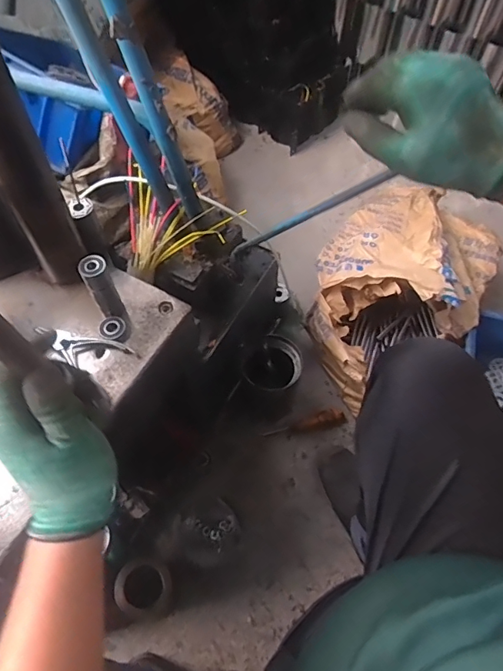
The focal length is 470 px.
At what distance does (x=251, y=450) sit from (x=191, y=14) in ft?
3.849

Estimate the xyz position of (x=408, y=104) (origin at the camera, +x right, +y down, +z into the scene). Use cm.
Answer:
(12.0, -17.6, 35.8)

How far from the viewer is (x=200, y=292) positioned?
0.774 m

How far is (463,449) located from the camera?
1.642ft

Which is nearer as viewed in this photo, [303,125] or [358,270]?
[358,270]

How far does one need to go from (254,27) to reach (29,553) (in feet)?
4.471

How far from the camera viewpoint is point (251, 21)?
4.112 ft

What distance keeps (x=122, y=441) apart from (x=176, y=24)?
1.165 metres

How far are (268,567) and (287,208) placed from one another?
854 millimetres

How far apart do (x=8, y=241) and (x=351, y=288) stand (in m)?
0.641

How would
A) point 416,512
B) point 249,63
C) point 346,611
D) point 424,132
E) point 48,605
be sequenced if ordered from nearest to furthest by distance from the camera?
point 48,605
point 424,132
point 346,611
point 416,512
point 249,63

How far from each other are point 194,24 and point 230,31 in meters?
0.107

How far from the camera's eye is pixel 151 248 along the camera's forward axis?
29.45 inches

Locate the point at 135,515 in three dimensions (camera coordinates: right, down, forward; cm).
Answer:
(-22.0, 34.2, 89.0)

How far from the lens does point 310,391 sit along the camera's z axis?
1069 millimetres

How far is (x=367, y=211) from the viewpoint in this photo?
1.139 metres

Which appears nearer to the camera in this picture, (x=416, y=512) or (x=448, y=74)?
(x=448, y=74)

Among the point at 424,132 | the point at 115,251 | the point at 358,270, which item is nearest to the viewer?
the point at 424,132

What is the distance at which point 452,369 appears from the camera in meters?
0.533

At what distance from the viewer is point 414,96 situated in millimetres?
349

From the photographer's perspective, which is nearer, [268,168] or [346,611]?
[346,611]

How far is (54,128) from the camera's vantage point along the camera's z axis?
0.782m

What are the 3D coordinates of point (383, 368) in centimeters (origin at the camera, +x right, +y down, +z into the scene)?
(15.7, 3.9, 56.0)
